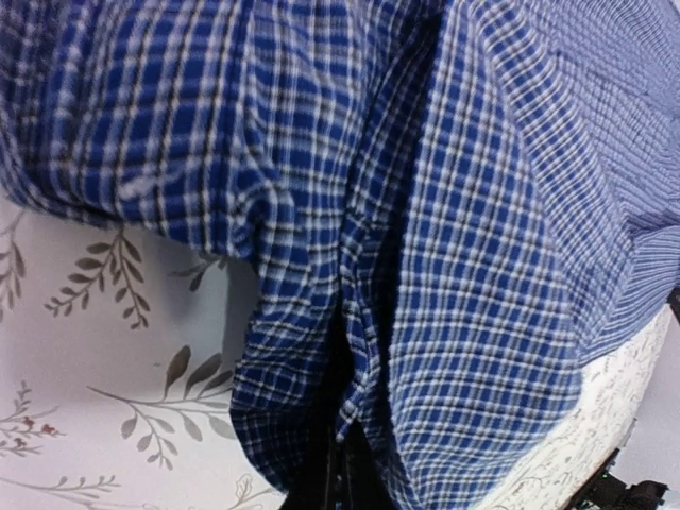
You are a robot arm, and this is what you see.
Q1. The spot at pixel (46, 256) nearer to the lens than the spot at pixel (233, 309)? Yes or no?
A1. yes

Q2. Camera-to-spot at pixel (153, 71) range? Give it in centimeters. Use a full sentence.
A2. Measured from the camera, the spot at pixel (153, 71) is 6.5 cm away.

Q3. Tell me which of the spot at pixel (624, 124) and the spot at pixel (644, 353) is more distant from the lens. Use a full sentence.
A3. When the spot at pixel (624, 124) and the spot at pixel (644, 353) are compared by camera distance, the farther is the spot at pixel (644, 353).

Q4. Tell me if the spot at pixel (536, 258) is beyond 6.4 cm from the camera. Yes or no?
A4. yes

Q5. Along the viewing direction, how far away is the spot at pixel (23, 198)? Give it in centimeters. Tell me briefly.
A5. The depth of the spot at pixel (23, 198) is 6.3 cm.

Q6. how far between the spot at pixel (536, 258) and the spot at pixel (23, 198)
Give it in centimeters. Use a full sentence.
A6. distance from the spot at pixel (536, 258) to the spot at pixel (23, 198) is roughly 14.8 cm

